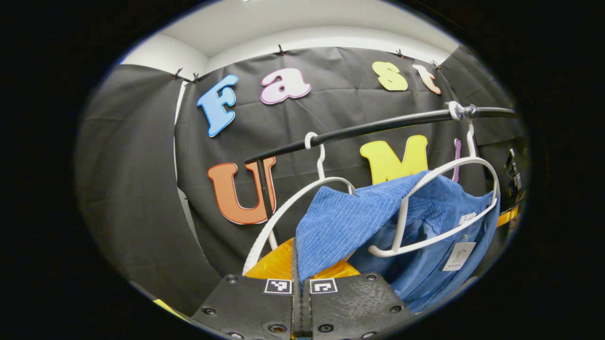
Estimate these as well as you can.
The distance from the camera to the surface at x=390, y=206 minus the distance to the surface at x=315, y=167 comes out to -45.7 centimeters.
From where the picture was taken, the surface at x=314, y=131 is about 55.1 centimeters away.
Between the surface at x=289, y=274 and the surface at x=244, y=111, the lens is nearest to the surface at x=289, y=274.
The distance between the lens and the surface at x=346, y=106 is 54.8 centimeters.
